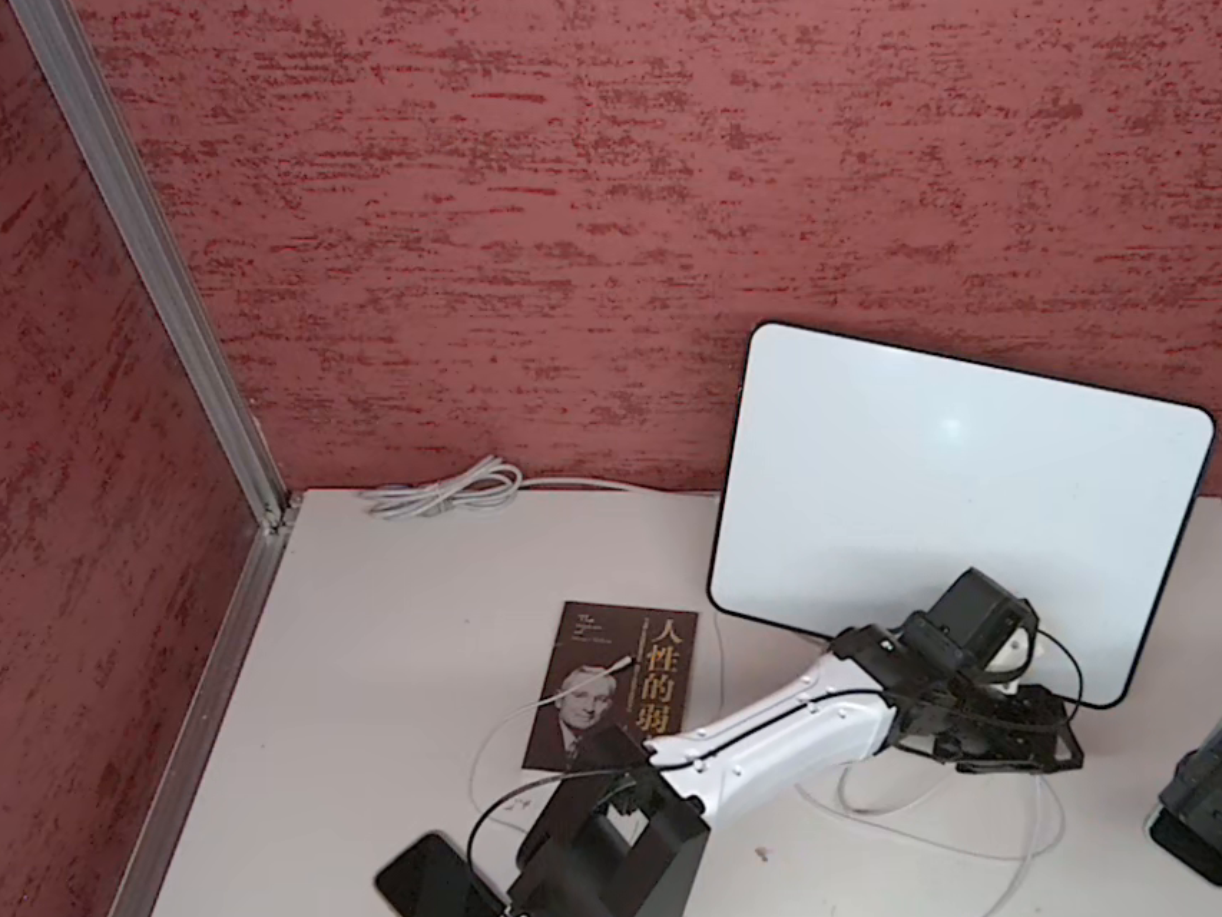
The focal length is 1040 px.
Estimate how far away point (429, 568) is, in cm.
118.5
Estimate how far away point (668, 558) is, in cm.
121.1
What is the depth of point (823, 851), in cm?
96.2
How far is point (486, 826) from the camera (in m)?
0.565
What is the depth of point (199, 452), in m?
1.126
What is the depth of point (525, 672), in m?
1.066
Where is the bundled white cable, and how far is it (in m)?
(483, 483), 1.224 m
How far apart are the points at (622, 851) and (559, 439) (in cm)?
68.7
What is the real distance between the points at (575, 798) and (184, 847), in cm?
54.1
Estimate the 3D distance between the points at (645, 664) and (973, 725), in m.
0.378
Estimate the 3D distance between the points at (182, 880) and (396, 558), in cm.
41.0
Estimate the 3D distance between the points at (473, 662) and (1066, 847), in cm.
61.5
